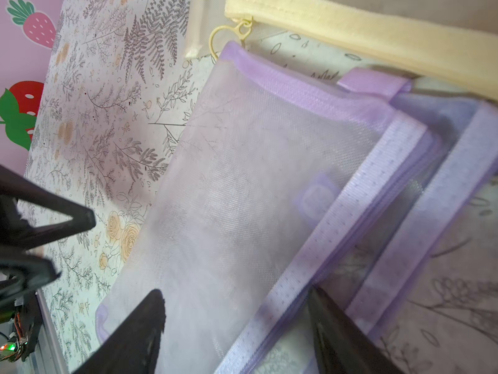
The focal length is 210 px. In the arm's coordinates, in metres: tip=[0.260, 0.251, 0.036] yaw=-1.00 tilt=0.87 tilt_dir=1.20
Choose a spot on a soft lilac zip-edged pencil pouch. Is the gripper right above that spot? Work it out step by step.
Soft lilac zip-edged pencil pouch: at (298, 156)
Spot straight below the gripper: (264, 289)
Offset right in the picture ≈ 0.024 m
Offset up in the picture ≈ 0.065 m
Picture right, in the arm's axes = (cos(yaw), sin(yaw)) = (cos(-1.00), sin(-1.00)) = (0.540, -0.841)
Picture up, in the arm's axes = (-sin(yaw), cos(yaw)) = (0.841, 0.540)
Move = offset right · picture right + offset up · picture up = 0.024 · (0.540, -0.841) + 0.065 · (0.841, 0.540) = (0.068, 0.015) m
New position = tip + move = (0.260, 0.251) + (0.068, 0.015) = (0.328, 0.266) m
Length of the move = √(0.068² + 0.015²) = 0.070 m
Lined up (within 0.02 m)? 0.070 ≥ 0.02, so no
